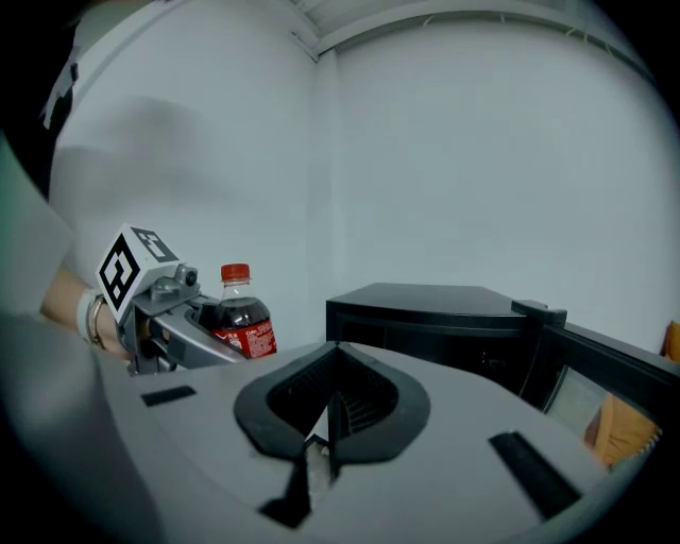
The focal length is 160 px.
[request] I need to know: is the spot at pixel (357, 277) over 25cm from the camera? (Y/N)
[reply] Y
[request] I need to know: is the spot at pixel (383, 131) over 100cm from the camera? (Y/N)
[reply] N
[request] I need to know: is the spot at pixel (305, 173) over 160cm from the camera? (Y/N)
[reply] N
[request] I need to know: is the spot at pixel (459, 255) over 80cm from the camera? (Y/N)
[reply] N
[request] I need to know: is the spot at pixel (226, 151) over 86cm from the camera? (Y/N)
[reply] N
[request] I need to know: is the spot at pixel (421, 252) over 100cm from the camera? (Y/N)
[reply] N
